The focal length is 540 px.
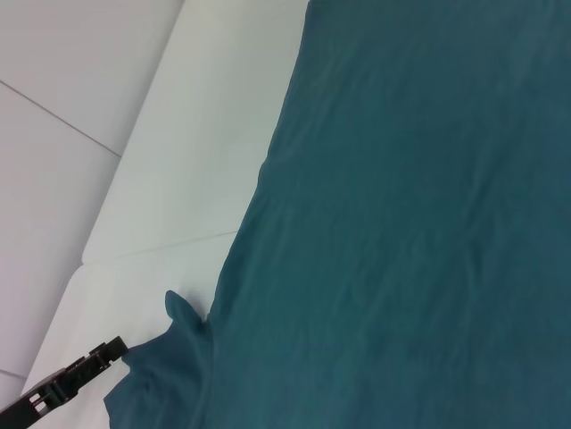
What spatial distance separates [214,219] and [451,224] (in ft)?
0.997

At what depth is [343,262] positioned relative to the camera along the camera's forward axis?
444mm

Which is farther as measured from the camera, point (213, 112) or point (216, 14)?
point (216, 14)

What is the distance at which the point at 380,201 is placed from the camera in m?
0.448

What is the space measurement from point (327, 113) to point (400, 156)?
0.128 metres

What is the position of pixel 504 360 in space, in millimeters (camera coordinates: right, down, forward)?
(125, 84, 319)

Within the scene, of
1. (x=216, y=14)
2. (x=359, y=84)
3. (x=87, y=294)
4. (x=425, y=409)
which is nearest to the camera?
(x=425, y=409)

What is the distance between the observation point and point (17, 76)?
824 mm

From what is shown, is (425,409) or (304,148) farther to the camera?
(304,148)

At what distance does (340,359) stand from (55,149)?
0.639 m

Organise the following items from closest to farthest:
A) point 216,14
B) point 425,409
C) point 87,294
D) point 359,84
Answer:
1. point 425,409
2. point 359,84
3. point 87,294
4. point 216,14

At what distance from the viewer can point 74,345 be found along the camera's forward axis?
27.76 inches

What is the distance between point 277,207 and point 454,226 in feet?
0.654

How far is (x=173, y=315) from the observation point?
543 millimetres

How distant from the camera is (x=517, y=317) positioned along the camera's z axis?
12.81 inches

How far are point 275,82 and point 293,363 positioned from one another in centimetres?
36.9

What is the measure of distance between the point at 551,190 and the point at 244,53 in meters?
0.524

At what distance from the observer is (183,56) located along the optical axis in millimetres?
927

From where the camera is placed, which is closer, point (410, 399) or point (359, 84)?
point (410, 399)

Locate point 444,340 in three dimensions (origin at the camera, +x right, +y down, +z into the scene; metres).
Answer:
(0.099, 0.080, 0.350)

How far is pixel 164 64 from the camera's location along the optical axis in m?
0.969

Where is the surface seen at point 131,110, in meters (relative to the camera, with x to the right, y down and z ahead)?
(-0.278, -0.185, 0.947)

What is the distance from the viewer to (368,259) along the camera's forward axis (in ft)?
1.403
